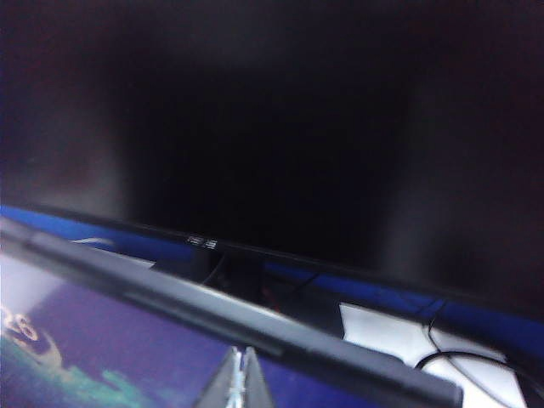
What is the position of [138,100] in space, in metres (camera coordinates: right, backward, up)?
(-0.108, -0.301, 0.079)

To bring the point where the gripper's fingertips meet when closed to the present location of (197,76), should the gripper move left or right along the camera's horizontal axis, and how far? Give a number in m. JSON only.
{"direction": "left", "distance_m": 0.048}

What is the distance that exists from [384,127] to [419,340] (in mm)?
296

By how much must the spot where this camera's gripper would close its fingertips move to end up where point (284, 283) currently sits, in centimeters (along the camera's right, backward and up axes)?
(1.9, -40.4, -6.7)

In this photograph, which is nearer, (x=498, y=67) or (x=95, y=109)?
(x=498, y=67)

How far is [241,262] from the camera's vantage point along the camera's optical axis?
400 millimetres

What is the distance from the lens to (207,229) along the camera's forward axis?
0.337 m

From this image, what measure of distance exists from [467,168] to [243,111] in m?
0.156

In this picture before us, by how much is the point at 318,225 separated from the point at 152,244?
0.333m

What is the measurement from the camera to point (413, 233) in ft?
0.925

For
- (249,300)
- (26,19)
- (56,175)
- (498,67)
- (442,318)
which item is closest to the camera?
(498,67)

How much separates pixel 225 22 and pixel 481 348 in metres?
0.433

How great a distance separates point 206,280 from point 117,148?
16.6 cm

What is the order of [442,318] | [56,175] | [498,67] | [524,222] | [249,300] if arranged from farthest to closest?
[442,318], [249,300], [56,175], [524,222], [498,67]

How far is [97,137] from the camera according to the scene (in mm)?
328

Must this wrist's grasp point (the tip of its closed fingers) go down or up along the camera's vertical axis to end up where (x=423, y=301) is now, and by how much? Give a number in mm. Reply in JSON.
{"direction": "down", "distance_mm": 85}

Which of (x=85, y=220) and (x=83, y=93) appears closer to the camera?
(x=83, y=93)

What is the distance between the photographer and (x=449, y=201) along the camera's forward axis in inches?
10.41

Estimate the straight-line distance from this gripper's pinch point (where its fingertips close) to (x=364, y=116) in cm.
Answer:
19.8

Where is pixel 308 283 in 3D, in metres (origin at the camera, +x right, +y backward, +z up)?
(0.042, -0.506, -0.106)

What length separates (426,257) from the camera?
0.943ft

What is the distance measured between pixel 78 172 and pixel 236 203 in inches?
6.05

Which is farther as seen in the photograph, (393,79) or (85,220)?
(85,220)

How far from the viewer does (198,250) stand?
41.6 cm

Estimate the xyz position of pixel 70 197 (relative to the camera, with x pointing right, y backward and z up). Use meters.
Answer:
(-0.195, -0.368, 0.005)

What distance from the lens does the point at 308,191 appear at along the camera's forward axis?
29.2cm

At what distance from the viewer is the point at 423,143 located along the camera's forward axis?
9.94 inches
